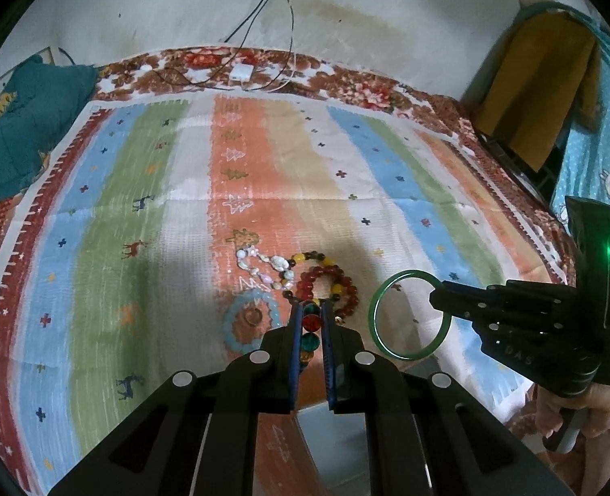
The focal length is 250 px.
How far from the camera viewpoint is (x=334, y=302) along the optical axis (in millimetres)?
286

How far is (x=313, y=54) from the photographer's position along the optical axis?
0.788 metres

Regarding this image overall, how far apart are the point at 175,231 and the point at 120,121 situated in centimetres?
40.6

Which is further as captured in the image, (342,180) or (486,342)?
(342,180)

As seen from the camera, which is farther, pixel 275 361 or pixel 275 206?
pixel 275 206

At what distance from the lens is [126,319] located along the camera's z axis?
0.204 metres

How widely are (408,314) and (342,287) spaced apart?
0.311 feet

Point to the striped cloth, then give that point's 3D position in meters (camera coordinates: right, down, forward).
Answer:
[117,210], at (-0.268, -0.054, 0.278)

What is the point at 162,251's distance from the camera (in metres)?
0.264

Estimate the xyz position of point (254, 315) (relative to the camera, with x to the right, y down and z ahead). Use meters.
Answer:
(-0.054, 0.071, 0.252)

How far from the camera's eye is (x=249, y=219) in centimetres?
32.9

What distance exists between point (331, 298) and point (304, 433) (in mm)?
170

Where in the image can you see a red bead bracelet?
(327, 287)

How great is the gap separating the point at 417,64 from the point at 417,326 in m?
1.204

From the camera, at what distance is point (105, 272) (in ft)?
0.735

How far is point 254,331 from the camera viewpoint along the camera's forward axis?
24.1 cm

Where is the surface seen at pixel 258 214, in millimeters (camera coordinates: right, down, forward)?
(-64, -47, 339)

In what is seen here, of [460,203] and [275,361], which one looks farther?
[460,203]

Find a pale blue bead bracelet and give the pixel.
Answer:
[248,319]

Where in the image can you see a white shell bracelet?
[267, 266]

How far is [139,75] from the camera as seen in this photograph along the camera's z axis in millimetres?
527
